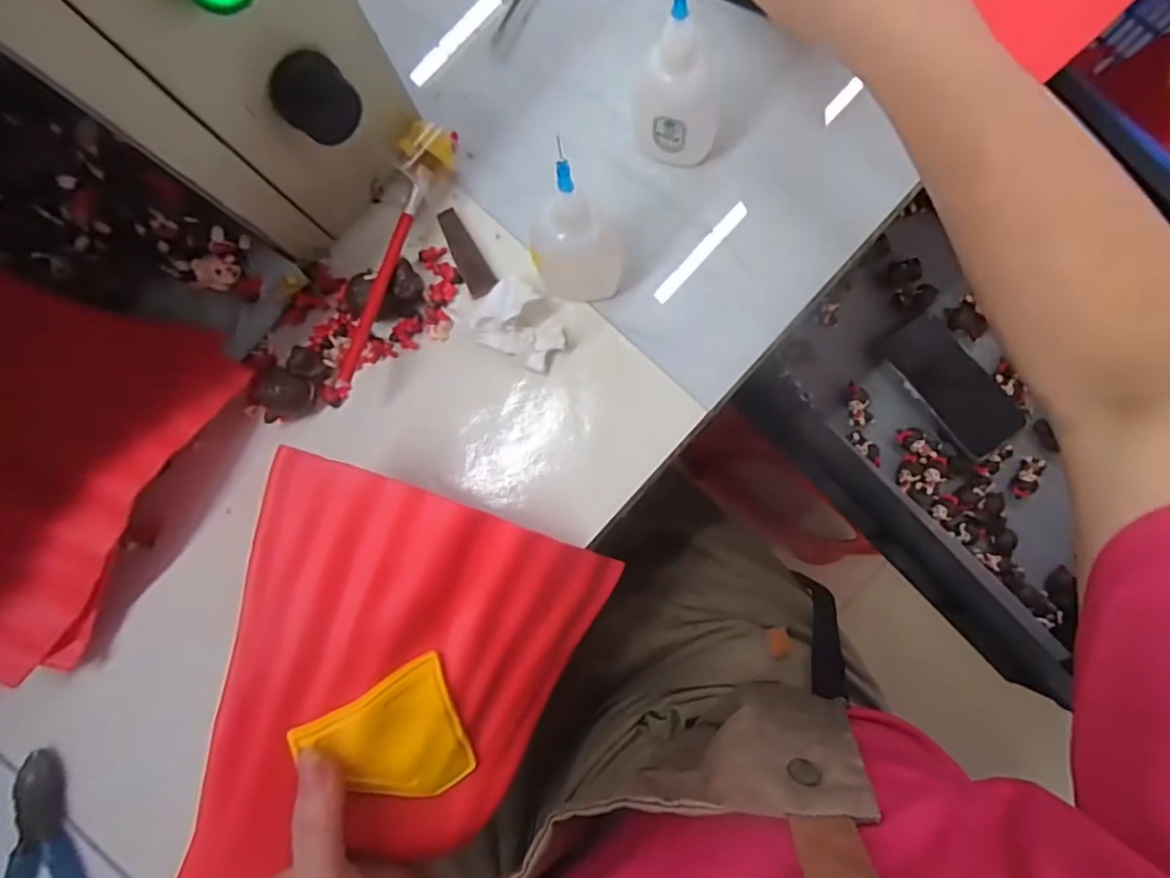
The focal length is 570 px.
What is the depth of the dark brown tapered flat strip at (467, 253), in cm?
32.0
